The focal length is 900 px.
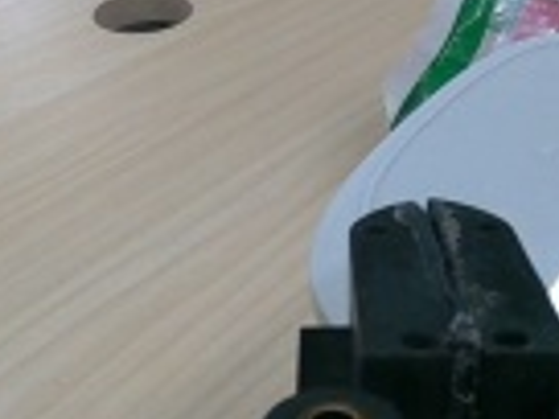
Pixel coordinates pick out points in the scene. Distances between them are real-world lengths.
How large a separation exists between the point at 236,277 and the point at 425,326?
8.38 inches

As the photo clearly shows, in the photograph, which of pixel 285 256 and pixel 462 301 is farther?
pixel 285 256

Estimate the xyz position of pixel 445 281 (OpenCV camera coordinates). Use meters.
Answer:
(0.018, 0.008, 0.094)

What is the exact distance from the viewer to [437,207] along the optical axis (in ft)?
0.411

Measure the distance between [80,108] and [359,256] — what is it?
297 mm

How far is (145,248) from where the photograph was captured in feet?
1.015

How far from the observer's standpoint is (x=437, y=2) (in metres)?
0.313

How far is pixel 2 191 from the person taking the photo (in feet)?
1.111

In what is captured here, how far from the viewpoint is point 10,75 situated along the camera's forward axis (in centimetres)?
40.7

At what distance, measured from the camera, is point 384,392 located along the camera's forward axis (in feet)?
0.261

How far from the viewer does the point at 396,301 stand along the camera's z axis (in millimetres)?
90

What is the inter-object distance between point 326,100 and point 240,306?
12.8cm

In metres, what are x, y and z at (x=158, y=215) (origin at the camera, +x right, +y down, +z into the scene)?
(-0.042, 0.002, 0.323)

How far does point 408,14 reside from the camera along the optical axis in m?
0.441

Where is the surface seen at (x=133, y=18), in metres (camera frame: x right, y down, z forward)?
(-0.071, -0.094, 0.448)

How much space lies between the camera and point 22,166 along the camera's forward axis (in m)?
0.351

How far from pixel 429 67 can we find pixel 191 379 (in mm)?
128

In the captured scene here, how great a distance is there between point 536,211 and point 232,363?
0.471 ft

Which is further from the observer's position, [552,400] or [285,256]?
[285,256]

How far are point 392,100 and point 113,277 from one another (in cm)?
11.1
